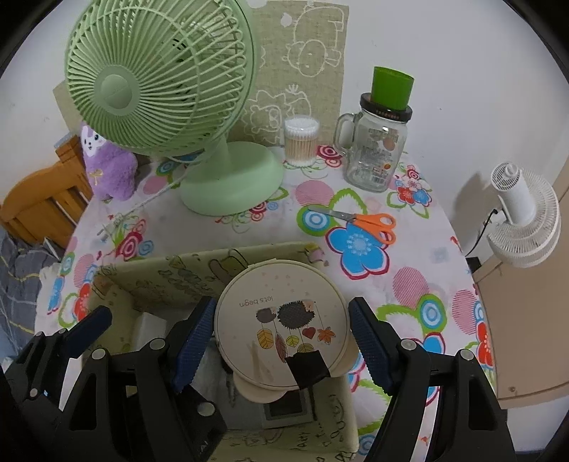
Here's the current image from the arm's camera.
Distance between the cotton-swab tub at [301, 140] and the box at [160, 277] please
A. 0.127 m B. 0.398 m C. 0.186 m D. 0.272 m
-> D.
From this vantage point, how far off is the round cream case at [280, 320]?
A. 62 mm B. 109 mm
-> B.
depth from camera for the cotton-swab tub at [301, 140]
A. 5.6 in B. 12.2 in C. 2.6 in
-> B.
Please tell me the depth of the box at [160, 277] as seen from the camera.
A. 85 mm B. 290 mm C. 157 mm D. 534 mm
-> C.
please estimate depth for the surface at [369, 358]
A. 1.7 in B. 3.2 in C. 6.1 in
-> B.
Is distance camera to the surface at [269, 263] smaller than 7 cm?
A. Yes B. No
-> B.
